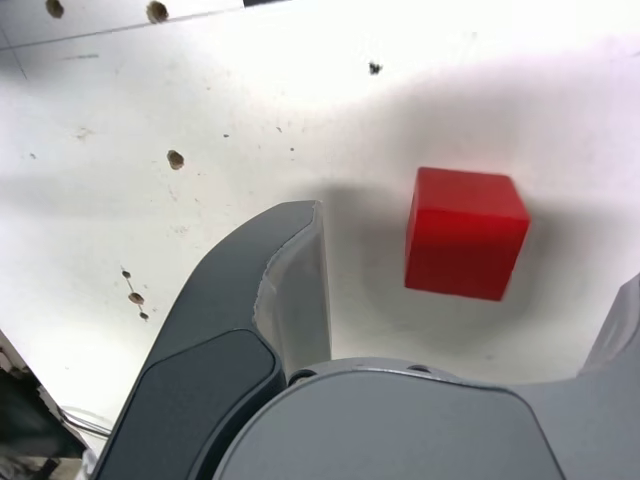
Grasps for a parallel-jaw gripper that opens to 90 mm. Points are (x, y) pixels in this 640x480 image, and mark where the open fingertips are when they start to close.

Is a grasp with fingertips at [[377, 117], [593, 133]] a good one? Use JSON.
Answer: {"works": false, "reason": "misses"}

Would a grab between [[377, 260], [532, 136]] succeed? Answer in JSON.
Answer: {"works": true}

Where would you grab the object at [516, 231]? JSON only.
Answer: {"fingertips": [[367, 203], [551, 229]]}

